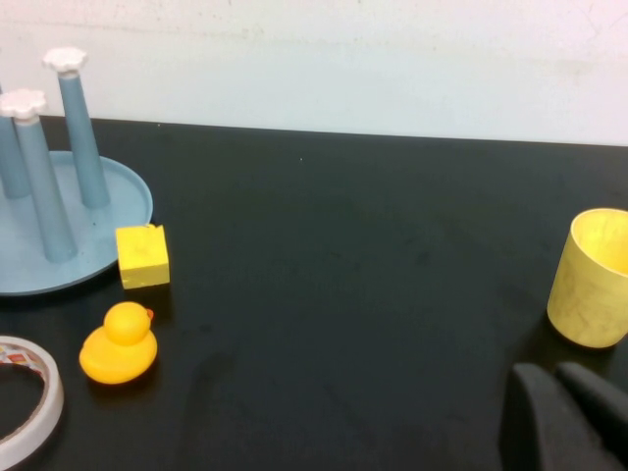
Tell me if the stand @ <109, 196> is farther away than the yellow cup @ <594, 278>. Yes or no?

Yes

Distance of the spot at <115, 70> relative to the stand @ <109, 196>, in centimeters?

12.6 centimeters

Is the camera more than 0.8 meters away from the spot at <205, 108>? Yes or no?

No

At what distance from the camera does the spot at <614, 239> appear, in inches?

15.0 inches

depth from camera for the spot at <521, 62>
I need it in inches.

19.6 inches

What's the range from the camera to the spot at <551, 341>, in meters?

0.375 meters

